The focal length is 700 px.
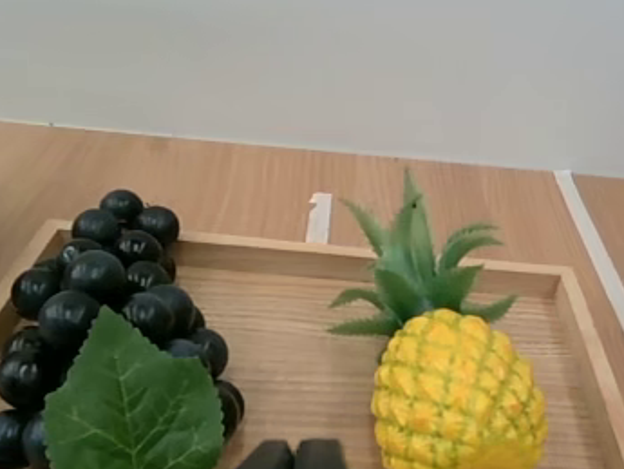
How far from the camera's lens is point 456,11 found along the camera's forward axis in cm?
43.3

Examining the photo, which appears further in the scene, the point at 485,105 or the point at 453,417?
the point at 485,105

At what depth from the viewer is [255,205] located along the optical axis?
0.423m

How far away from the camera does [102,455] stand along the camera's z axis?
21.0cm

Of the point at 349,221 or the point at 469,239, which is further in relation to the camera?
the point at 349,221

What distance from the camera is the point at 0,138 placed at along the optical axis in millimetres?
478

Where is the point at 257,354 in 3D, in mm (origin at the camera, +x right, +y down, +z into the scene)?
(-23, 52, 303)

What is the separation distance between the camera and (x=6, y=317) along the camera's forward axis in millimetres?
301

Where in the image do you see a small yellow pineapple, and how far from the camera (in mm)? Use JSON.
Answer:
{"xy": [456, 404], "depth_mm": 210}

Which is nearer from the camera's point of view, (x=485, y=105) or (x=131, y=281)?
(x=131, y=281)

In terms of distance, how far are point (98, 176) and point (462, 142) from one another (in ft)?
0.776

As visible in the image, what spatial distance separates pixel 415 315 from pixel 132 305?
0.103 metres

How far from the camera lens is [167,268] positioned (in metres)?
0.324

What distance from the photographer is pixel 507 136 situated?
0.474m

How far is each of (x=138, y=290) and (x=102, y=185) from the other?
172mm

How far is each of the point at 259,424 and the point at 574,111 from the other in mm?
315

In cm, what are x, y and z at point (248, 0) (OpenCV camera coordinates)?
(-3.7, -14.1, 44.0)

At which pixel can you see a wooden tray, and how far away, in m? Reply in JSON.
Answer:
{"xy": [614, 437], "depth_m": 0.250}

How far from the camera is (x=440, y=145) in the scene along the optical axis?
48.1 centimetres
